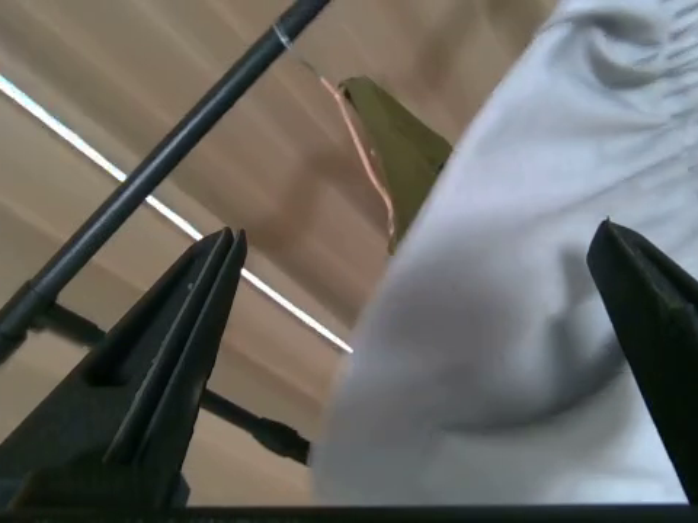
Operator: How far back is the spot at column 356, row 193 relative to the spot at column 317, row 58, as seen by the camera?
Robot: The spot at column 356, row 193 is farther by 10.8 cm.
Operator: Along the viewing direction, how far away is the spot at column 439, row 71?
Robot: Looks like 76.9 cm.
Operator: What's the spatial distance between the spot at column 310, row 138 and the spot at column 356, row 193?
Robot: Best guess: 12.4 cm.
Operator: Which is nearer to us in this shot, the spot at column 471, row 37 or the spot at column 332, row 38?
Robot: I'd say the spot at column 332, row 38.
Operator: What's the distance to the spot at column 310, row 138 from the camera position?
Robot: Somewhere near 70.0 cm.
Operator: Estimate the real-world distance between the spot at column 332, row 38 and the spot at column 439, row 71.
Robot: 20.2 cm
Operator: Looking at this photo, what's the depth of the spot at column 402, row 47?
Robot: About 72.4 cm from the camera.
